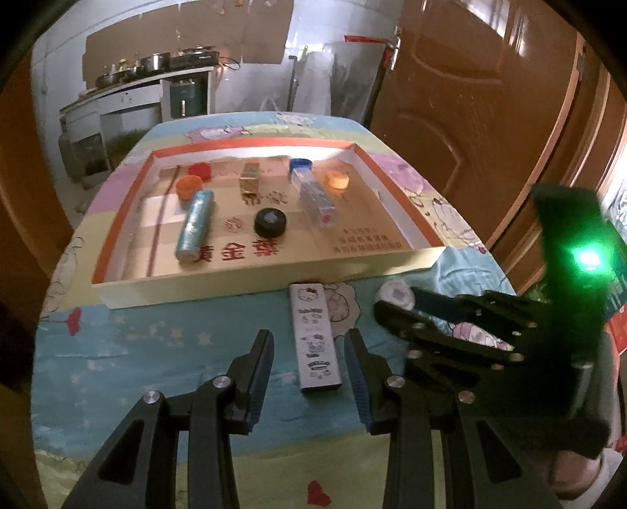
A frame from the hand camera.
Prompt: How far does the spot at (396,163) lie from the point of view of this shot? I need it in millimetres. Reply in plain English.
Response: Estimated at 397 mm.

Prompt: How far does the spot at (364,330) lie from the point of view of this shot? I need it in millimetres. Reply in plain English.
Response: Estimated at 171 mm.

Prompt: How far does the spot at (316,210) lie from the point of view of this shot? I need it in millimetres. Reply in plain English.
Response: Estimated at 221 mm.

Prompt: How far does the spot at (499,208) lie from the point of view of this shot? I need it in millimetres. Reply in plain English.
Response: Estimated at 443 mm.

